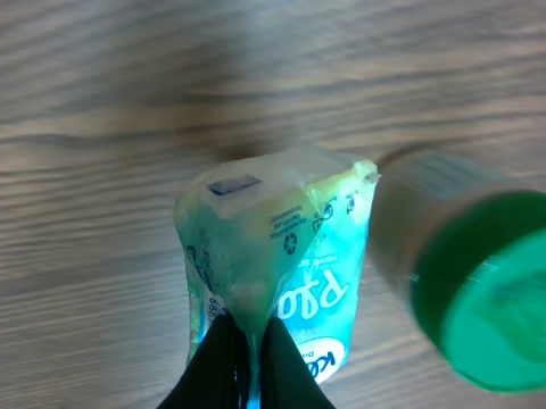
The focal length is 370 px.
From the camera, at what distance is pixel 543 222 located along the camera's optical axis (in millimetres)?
114

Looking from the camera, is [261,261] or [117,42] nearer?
[261,261]

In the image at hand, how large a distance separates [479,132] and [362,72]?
0.224ft

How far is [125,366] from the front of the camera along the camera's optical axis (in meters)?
0.208

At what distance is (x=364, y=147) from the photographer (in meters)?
0.178

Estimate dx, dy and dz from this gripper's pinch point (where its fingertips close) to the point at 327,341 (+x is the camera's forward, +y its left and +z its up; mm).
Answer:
(12, -23, -5)

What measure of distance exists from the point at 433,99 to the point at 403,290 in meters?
0.090

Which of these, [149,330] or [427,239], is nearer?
[427,239]

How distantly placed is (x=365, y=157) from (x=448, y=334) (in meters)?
0.088

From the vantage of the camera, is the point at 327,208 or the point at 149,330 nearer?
the point at 327,208

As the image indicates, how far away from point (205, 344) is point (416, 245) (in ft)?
0.295

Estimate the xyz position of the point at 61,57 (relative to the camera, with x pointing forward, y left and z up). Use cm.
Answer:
(14.2, 8.5, 5.9)

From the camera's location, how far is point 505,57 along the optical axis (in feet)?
0.564

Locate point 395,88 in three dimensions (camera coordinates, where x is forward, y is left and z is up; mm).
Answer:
(169, -54, 52)

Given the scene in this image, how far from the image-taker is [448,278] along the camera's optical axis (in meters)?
0.120

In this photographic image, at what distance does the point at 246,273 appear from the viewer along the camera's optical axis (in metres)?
0.075

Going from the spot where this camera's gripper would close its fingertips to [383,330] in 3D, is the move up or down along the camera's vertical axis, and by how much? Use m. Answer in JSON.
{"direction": "down", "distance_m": 0.042}

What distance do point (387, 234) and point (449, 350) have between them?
5.0 cm

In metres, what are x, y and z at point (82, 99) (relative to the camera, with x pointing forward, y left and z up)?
(0.149, 0.080, 0.044)

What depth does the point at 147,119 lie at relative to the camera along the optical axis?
0.157m

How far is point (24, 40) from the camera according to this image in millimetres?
137

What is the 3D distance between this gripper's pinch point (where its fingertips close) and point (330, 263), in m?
0.029

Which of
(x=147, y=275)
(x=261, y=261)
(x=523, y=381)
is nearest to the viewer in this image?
(x=261, y=261)

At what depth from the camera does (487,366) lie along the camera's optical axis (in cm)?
12.7

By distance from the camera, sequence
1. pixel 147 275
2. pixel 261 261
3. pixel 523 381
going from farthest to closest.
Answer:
pixel 147 275 → pixel 523 381 → pixel 261 261

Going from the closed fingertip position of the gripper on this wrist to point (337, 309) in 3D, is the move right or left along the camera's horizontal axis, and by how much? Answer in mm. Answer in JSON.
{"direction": "right", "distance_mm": 26}

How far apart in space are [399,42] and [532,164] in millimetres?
99
